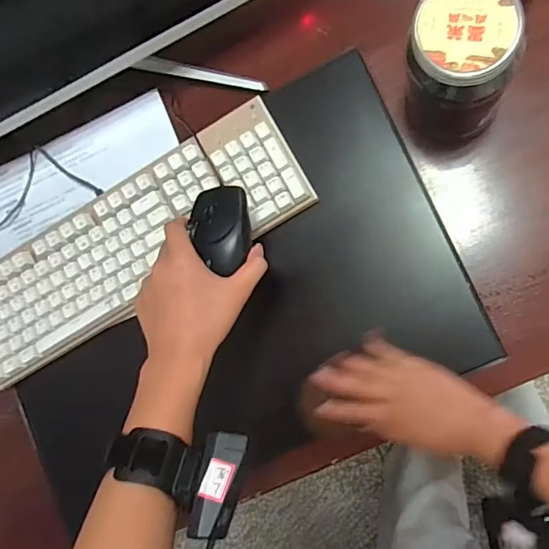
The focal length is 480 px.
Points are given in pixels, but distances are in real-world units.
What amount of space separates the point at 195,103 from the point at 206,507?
0.431 metres

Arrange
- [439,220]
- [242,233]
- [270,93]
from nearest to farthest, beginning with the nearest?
[242,233] < [439,220] < [270,93]

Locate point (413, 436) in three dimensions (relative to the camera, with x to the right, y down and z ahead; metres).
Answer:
(0.131, 0.152, 0.445)

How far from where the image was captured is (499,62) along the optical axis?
347 millimetres

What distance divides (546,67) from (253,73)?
32.1 cm

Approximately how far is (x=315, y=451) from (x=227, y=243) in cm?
24.4

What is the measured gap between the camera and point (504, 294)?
46.9 cm

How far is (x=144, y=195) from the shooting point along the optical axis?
553 mm

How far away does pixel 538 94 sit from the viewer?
1.546ft

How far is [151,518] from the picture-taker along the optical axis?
32.6 centimetres

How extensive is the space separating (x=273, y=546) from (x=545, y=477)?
44.09 inches

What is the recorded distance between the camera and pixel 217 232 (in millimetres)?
438

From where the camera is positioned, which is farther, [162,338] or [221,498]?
[162,338]

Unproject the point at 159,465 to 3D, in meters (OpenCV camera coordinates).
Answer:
(-0.074, 0.127, 0.340)

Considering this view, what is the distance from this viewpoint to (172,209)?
54.6 centimetres

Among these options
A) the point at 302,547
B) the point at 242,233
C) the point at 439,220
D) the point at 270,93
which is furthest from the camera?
the point at 302,547

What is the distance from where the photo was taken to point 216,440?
0.361 metres

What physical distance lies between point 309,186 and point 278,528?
1.096 metres

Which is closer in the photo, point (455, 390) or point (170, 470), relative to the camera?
point (170, 470)

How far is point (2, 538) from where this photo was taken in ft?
2.662

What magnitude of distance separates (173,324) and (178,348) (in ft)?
0.066

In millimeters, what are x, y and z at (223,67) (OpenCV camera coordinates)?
(-57, -240, 563)

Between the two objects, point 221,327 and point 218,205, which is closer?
point 221,327
